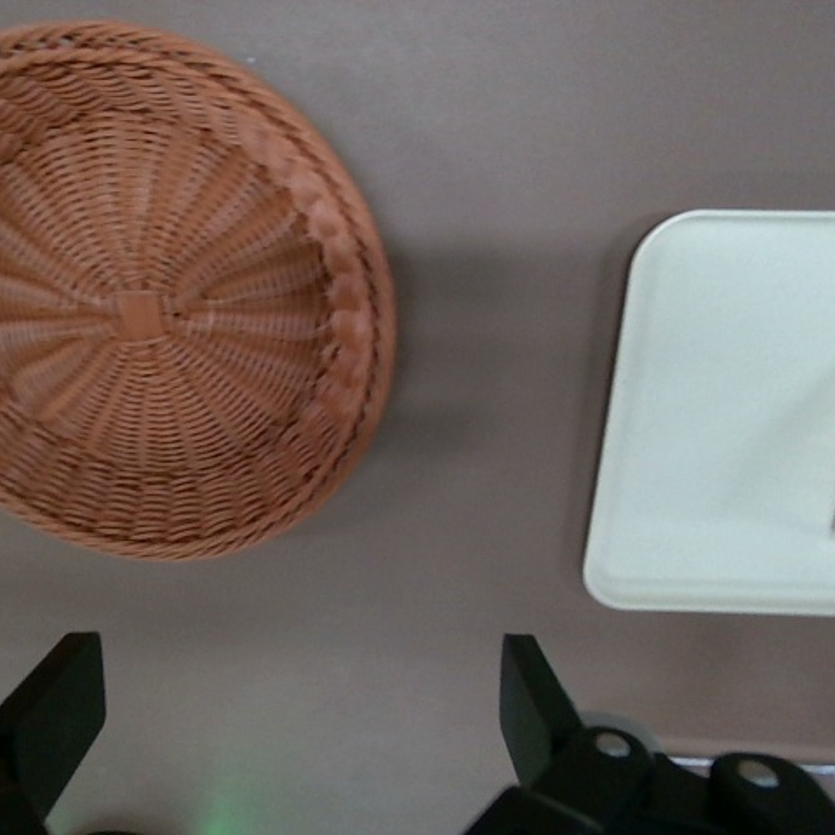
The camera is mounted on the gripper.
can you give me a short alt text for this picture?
wicker basket and white tray near a black gripper

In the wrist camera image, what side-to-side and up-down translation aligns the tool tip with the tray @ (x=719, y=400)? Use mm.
right: 236 millimetres, up: 26 millimetres

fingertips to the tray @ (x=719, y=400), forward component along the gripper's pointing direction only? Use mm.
257 millimetres

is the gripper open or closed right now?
open

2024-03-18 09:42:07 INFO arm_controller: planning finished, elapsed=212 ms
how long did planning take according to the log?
planning took 212 ms.

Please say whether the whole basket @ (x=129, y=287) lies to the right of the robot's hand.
no

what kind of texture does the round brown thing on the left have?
woven wicker

